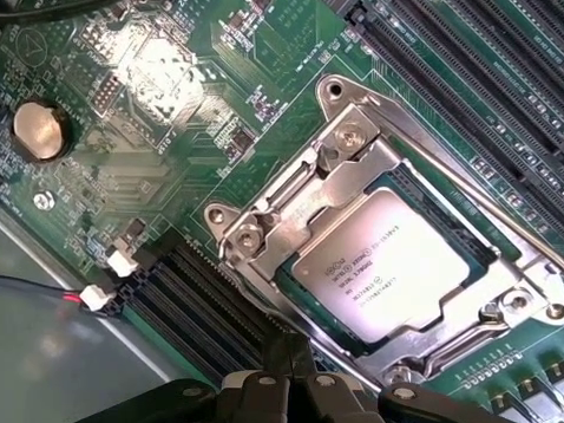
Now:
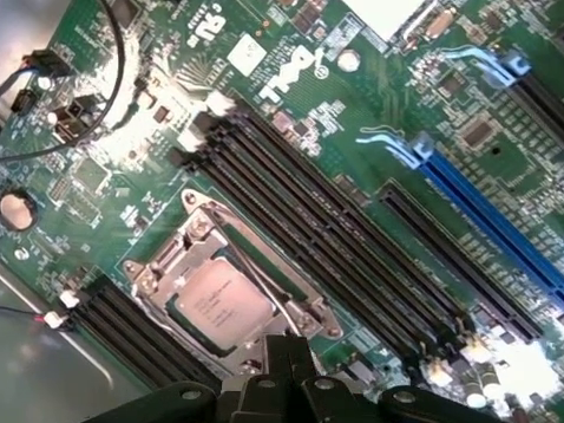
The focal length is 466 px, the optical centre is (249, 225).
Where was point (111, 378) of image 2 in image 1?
hidden
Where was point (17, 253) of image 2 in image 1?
[37, 200]
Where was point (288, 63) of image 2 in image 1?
out of view
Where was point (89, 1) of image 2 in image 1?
out of view
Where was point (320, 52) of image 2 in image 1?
out of view
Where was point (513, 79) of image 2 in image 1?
out of view
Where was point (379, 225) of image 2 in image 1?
out of view
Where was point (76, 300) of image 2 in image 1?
[132, 266]
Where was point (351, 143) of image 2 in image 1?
out of view
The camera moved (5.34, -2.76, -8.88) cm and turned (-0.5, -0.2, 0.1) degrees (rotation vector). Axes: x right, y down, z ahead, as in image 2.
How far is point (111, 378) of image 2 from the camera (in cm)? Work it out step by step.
Match in image 1: hidden, so can't triangulate
Depth by eye ≈ 27.6 cm
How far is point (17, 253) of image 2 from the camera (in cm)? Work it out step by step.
Match in image 1: (37, 200)
Lens distortion: small
Corrected for the turn = (37, 200) rotated by (0.5, 0.2, -0.1) degrees = (39, 196)
Disparity in y = 196 - 253 = -57 px
Pixels from centre = 196 - 225 = -29 px
Depth = (focal length · move down - pixels from centre · move ahead) / disparity = (466 · (-2.76) - (-29) · (-8.88)) / (-57) = (-1286.16 - 257.52) / (-57) = -1543.68 / (-57) = 27.1 cm
